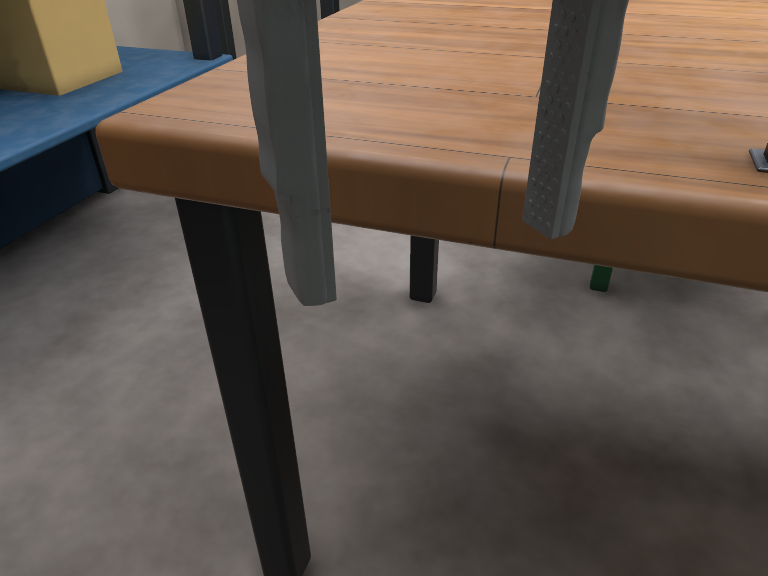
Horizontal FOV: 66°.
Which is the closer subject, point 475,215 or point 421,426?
point 475,215

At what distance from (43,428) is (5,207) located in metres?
0.830

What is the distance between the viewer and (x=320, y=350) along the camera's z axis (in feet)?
4.377

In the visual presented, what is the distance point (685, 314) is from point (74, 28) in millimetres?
1592

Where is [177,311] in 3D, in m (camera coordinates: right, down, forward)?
(-0.513, 0.058, 1.461)

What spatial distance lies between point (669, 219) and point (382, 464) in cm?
82.2

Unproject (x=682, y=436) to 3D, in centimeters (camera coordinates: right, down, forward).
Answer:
(56.7, 28.2, 111.8)

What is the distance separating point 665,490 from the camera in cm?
102.0

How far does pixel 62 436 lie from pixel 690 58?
119.5 centimetres

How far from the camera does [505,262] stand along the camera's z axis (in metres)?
1.631

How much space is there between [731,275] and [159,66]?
5.108 ft

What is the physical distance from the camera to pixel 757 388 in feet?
4.002

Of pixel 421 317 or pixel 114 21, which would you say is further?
pixel 114 21

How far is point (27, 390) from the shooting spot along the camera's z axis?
4.066 feet

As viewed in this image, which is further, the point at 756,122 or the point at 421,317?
the point at 421,317

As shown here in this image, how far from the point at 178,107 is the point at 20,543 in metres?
0.837

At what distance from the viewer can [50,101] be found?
1319 millimetres

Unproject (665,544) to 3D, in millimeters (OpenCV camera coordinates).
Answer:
(448, 408, 938)

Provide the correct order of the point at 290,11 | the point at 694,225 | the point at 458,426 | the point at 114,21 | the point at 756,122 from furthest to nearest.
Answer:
1. the point at 114,21
2. the point at 458,426
3. the point at 756,122
4. the point at 694,225
5. the point at 290,11

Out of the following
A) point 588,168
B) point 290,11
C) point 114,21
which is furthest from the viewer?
point 114,21

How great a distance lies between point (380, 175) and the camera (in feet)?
1.325

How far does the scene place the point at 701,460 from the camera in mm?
1071

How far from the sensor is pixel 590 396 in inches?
47.50
